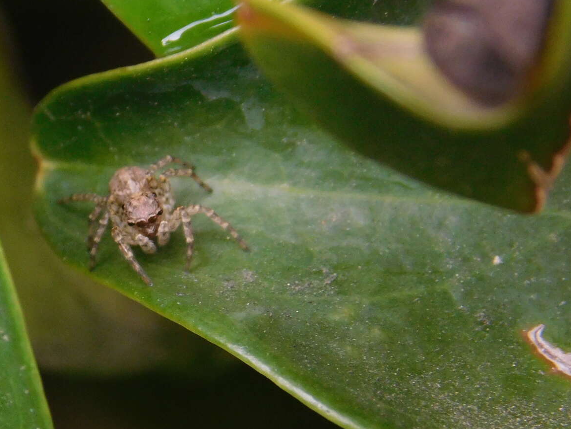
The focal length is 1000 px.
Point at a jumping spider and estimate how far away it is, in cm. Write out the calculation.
Pixel: (144, 211)
Edges: (60, 201), (227, 222)
Size in the image = √((227 - 60)² + (222 - 201)²) = 168 px
True size ≈ 1.4 cm
Depth = focal length × true size / size in the image = 1000 × 1.4 / 168 = 8.3 cm
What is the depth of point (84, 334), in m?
0.10
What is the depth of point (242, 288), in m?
0.07
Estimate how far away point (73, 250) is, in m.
0.07
